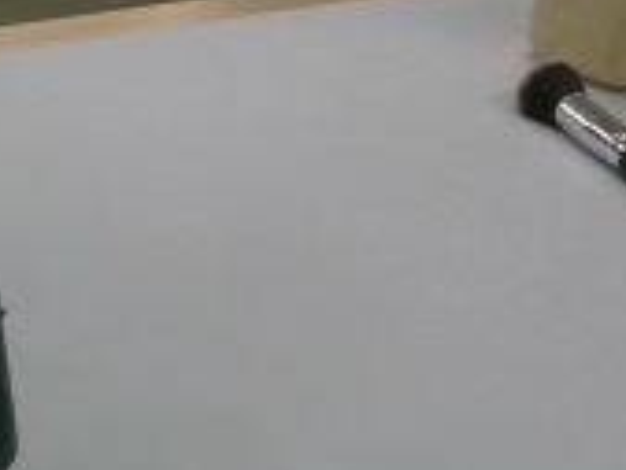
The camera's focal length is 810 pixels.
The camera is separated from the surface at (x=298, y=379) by 0.245 m.
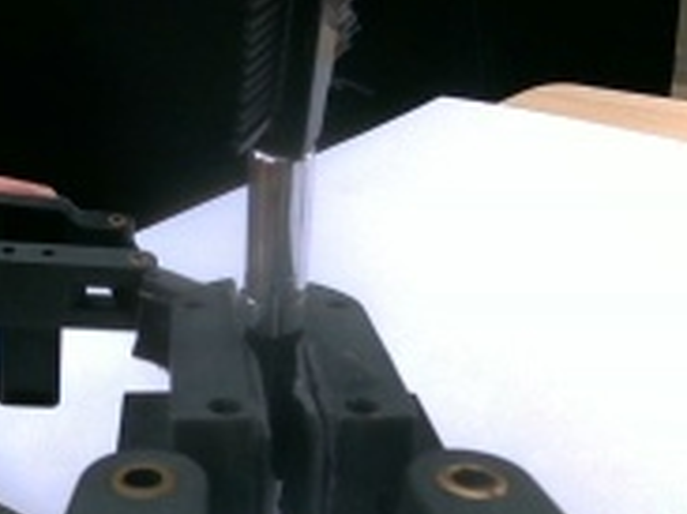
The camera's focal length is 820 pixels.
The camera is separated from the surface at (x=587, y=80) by 1.457 m.
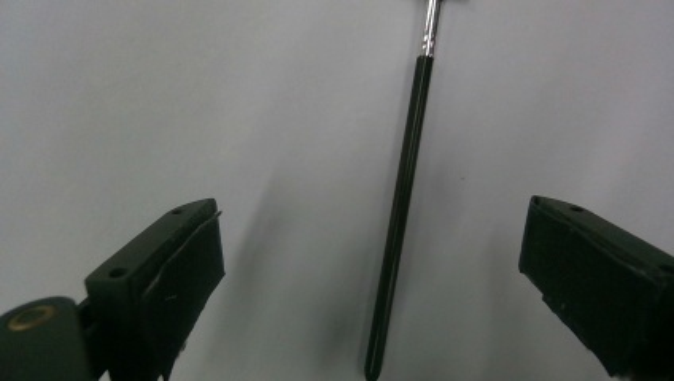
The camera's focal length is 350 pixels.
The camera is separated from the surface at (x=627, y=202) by 0.129 m.
